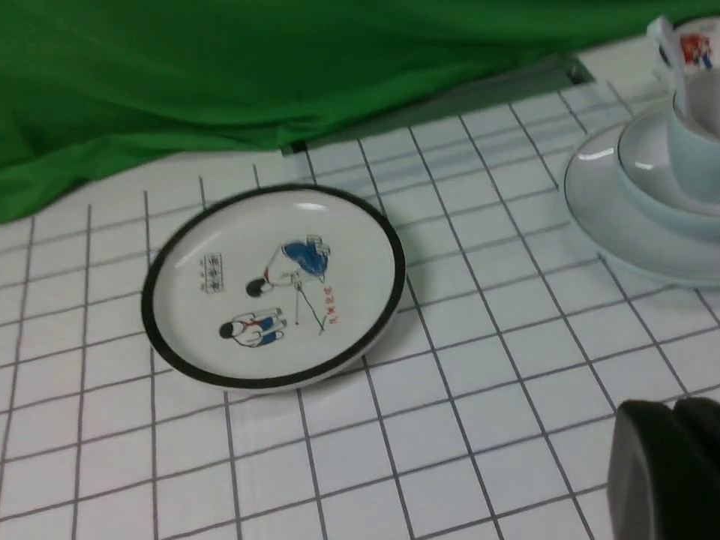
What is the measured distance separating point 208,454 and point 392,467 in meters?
0.117

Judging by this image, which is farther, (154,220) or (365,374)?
(154,220)

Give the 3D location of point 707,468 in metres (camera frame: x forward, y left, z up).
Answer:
(0.090, -0.048, -0.027)

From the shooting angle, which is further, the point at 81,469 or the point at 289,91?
the point at 289,91

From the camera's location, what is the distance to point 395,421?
0.429m

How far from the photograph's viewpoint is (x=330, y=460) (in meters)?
0.417

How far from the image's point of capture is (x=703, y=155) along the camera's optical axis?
0.460 m

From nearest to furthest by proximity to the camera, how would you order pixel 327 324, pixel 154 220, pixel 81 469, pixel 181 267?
pixel 81 469 < pixel 327 324 < pixel 181 267 < pixel 154 220

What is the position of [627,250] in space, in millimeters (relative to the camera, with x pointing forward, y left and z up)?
(489, -197, 14)

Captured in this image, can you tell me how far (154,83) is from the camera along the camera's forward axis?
1.973 ft

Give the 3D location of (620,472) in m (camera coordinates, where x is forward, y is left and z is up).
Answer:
(0.110, -0.043, -0.034)

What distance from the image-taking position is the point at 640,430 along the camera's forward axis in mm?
100

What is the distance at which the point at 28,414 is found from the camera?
47.0cm

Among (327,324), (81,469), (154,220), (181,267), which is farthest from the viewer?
(154,220)

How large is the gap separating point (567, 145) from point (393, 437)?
317 millimetres

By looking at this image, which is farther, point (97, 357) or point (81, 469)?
point (97, 357)

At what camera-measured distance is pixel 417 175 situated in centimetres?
58.8

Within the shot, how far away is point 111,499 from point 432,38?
1.499 feet

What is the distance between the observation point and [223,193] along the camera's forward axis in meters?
0.604

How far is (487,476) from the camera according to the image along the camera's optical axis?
396 mm

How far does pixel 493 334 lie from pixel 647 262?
127 mm

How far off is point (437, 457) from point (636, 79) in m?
0.438

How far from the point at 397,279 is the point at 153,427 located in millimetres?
190
